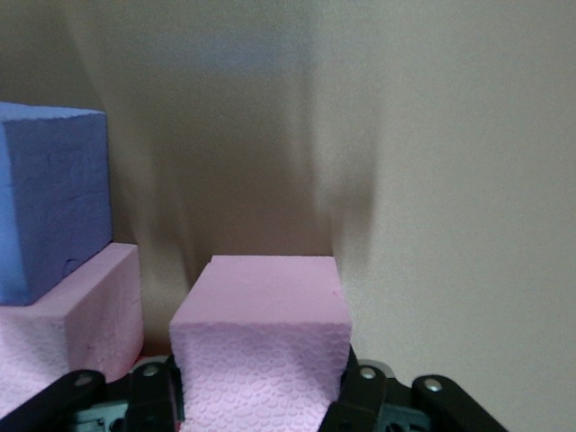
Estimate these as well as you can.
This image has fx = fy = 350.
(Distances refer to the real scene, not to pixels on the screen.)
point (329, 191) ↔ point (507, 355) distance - 0.139 m
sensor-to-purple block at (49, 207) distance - 0.118 m
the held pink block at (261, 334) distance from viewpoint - 0.113 m
